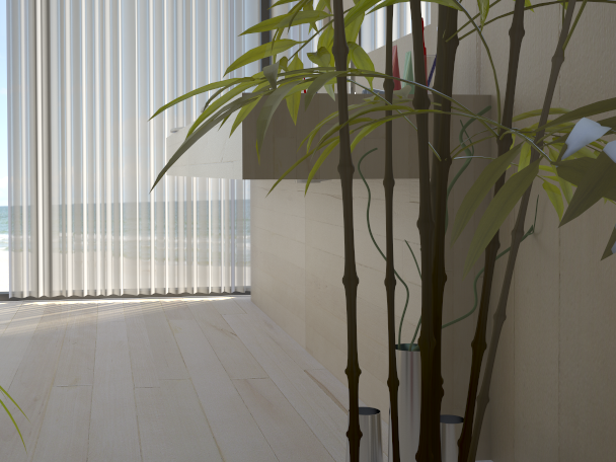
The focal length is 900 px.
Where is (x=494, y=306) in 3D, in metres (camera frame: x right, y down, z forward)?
(0.39, 0.16, 1.92)

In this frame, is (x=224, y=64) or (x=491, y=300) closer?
(x=491, y=300)

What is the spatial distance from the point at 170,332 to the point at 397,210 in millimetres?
1565

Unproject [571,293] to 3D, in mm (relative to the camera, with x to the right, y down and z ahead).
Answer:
(460, 108, 1612)

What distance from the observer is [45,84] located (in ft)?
13.4

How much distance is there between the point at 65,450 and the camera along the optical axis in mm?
1975

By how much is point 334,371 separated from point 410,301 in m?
0.75

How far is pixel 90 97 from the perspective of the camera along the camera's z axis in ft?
13.6

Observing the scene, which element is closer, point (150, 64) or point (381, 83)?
point (381, 83)

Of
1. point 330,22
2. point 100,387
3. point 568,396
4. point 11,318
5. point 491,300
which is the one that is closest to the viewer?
point 330,22

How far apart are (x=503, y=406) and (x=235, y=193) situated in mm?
2621

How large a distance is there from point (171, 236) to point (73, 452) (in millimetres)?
2365

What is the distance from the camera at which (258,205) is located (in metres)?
4.02

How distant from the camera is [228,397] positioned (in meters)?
2.46

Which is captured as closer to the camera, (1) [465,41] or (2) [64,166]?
(1) [465,41]

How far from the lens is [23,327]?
11.5 feet

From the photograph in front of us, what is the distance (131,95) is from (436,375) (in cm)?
358

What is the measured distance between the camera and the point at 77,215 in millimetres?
4157

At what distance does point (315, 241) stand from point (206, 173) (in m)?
0.59

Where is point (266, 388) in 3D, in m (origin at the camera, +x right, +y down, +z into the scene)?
(-0.12, 0.45, 2.56)

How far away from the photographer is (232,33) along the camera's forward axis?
14.0ft

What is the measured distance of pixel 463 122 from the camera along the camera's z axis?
190cm

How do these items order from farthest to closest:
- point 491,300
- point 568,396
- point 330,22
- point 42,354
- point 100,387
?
point 42,354, point 100,387, point 491,300, point 568,396, point 330,22
